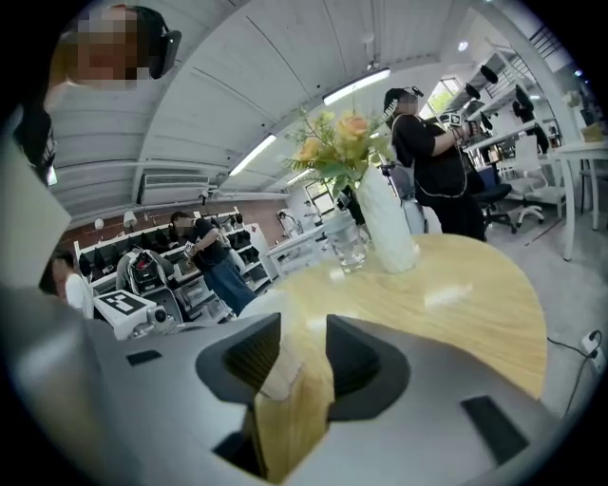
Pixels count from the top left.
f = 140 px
Is pixel <295, 277> farther from the camera than pixel <294, 266>, or is it the other way around? pixel <294, 266>
If I drew a straight line from pixel <217, 300> to pixel <213, 161>, how long would it be? A rough figure will do. 2.7 meters
Range to pixel <281, 114>? A rough figure will do. 2.1 meters
From this vantage point, how far off is pixel <217, 300>? A rough figure will do. 2.0 meters
Which is closer: pixel <213, 161>, pixel <328, 289>? pixel <328, 289>
Please tell me the depth of pixel <386, 237> as seen from the camera. A rough figure will do. 0.2 meters
